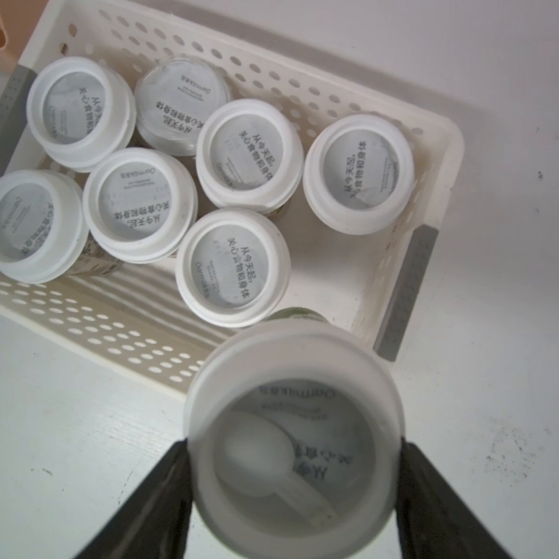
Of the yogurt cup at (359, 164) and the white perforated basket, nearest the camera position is the yogurt cup.
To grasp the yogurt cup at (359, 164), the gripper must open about 6.9cm.
